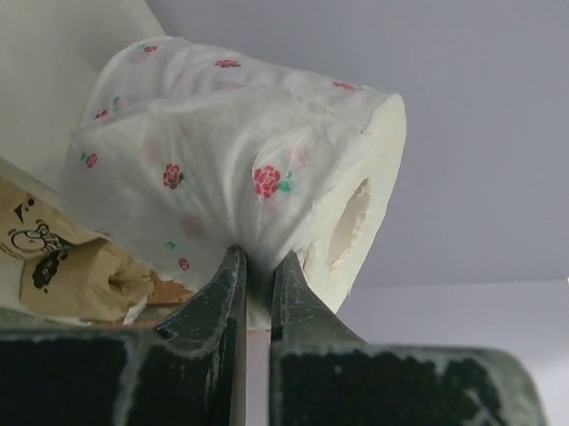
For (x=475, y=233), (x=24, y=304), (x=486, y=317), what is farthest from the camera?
(x=486, y=317)

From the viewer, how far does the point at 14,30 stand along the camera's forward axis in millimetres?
218

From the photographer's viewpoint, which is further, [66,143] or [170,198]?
[66,143]

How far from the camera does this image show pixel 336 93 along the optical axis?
5.60 inches

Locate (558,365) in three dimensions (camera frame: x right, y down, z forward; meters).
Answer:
(0.537, 0.299, 0.820)

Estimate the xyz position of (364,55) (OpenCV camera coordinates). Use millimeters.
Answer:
(81, -160, 424)

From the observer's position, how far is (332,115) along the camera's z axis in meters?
0.135

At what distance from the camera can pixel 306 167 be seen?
129mm

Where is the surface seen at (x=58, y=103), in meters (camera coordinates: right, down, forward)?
(-0.132, -0.064, 0.245)

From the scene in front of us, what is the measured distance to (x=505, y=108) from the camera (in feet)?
1.542

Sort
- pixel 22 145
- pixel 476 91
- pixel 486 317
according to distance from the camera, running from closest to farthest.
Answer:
pixel 22 145
pixel 476 91
pixel 486 317

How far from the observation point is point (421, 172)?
0.587 metres

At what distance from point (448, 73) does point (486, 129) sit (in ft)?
0.353

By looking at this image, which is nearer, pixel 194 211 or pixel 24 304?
pixel 194 211

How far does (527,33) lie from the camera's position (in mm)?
388

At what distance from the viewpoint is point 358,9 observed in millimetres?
382

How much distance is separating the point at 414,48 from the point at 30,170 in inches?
13.95

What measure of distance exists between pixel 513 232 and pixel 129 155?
0.716 metres

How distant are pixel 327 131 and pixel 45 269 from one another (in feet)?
1.653

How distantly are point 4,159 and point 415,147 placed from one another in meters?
0.460

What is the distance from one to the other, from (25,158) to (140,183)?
0.112 m

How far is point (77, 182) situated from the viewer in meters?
0.158

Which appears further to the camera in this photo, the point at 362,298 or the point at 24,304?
the point at 362,298
